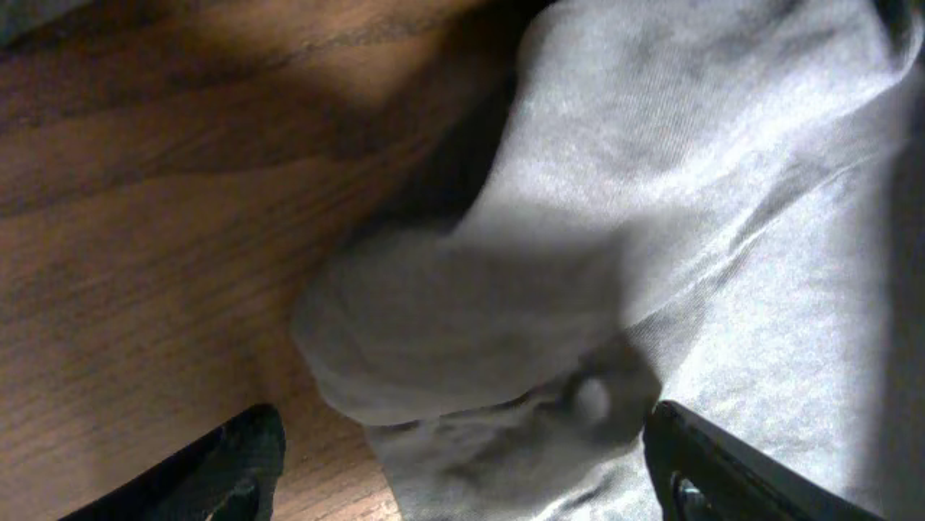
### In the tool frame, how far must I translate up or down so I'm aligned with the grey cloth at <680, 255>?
up: 29 mm

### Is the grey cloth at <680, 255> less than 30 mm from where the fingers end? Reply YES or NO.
NO

